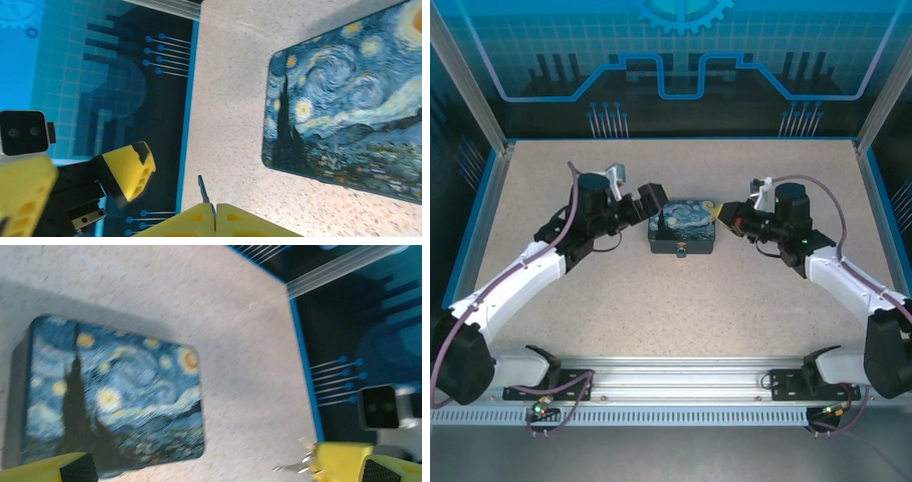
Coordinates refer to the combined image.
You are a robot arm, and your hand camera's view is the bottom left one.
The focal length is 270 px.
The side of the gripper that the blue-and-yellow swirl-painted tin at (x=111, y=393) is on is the left.
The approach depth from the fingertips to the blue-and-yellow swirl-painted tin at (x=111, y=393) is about 13.2 cm.
